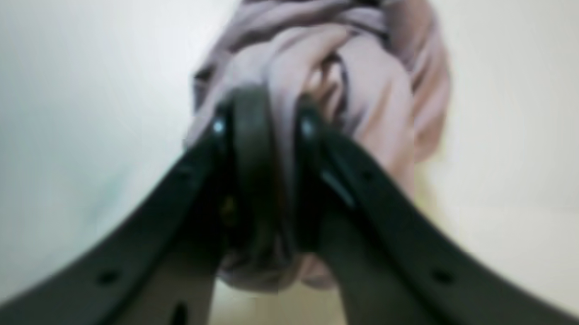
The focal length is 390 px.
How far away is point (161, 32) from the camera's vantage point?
0.857 feet

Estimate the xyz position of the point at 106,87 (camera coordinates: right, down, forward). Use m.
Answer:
(-0.120, -0.049, 0.249)

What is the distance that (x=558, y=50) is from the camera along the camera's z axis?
0.936 ft

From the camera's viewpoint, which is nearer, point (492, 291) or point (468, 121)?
point (492, 291)

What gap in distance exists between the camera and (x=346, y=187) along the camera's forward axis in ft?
0.271

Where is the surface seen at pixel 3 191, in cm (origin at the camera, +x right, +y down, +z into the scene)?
(-17.3, 1.7, 23.0)

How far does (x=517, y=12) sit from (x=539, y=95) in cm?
6.7

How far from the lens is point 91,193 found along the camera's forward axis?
0.235 m

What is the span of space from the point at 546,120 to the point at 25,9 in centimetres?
36.8

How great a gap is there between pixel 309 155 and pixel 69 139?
8.02 inches

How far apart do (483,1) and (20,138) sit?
0.335m

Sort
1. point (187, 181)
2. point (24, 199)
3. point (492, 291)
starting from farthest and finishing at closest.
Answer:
point (24, 199), point (187, 181), point (492, 291)

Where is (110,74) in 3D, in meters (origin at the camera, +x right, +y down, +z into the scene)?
(-0.119, -0.059, 0.252)

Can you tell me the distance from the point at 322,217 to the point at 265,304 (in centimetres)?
15.3

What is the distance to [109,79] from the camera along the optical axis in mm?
251

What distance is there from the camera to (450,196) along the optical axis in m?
0.255

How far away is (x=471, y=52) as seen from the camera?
279 millimetres

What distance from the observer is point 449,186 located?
257 millimetres

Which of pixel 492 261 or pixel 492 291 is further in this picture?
pixel 492 261

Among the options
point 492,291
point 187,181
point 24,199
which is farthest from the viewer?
point 24,199

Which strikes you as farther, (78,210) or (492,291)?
(78,210)

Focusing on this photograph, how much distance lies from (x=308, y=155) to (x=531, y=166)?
231 millimetres

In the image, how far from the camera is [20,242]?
0.225m
